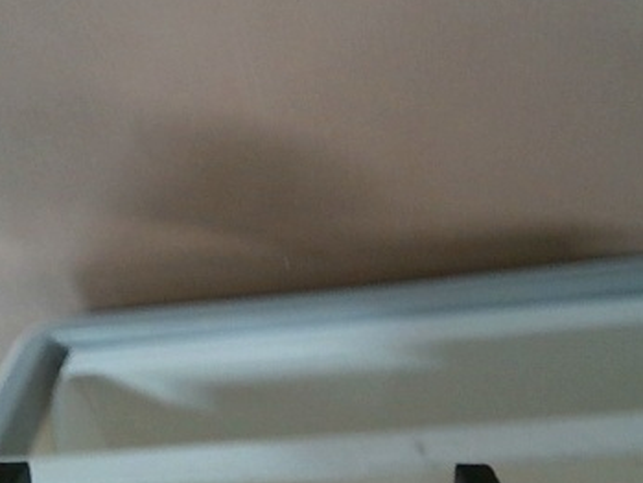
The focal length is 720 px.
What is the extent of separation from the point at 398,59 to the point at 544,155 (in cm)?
6.0

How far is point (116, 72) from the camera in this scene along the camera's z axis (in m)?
0.23

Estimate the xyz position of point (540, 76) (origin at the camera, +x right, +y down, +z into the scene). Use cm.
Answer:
(6.8, -5.1, 22.4)

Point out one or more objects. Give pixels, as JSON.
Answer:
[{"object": "open drawer", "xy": [430, 421]}]

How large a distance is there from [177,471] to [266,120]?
0.11 meters

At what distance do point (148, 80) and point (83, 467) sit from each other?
0.12m

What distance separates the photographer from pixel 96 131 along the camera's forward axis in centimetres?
24.3

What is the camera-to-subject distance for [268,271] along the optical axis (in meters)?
0.27

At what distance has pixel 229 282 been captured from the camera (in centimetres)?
27.7

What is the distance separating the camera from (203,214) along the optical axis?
260 millimetres

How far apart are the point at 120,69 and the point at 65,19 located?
0.02 m

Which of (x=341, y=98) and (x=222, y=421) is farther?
(x=222, y=421)

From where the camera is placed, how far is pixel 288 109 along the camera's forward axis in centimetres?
23.5

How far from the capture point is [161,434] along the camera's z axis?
278mm

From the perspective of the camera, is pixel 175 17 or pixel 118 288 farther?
pixel 118 288

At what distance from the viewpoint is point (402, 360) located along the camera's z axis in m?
0.26

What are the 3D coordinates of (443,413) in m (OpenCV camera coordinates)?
(0.045, 0.063, 0.266)

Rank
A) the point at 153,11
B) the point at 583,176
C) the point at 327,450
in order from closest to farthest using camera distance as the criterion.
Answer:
the point at 327,450 < the point at 153,11 < the point at 583,176
